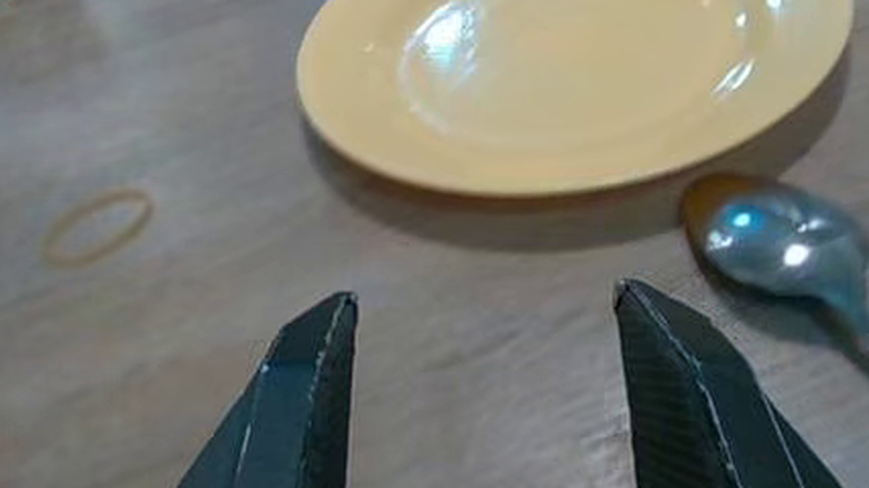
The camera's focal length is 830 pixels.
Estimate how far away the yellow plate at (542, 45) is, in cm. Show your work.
Real size ~ 20.5 cm
Edges: (297, 80), (851, 1)
Size in the image = sqrt((851 - 297)**2 + (80 - 1)**2) = 560 px
Distance from the camera = focal length * real size / size in the image = 830 * 20.5 / 560 = 30.4 cm
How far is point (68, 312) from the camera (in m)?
0.292
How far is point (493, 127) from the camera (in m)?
0.302
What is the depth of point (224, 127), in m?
0.353
